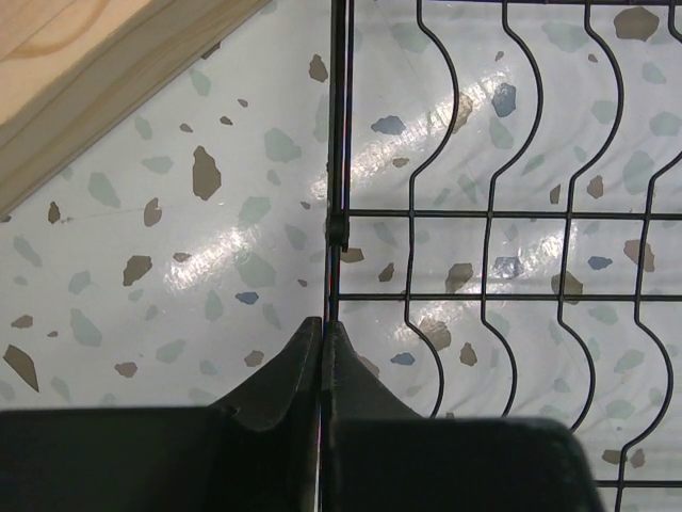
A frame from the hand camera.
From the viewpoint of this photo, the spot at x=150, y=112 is 197 millimeters away.
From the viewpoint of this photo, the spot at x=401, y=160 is 201 millimeters away.
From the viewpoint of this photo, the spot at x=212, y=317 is 209 millimeters away.
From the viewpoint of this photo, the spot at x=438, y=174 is 202 millimeters away.
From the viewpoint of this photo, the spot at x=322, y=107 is 198 millimeters away.
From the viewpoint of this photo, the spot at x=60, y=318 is 207 millimeters away.
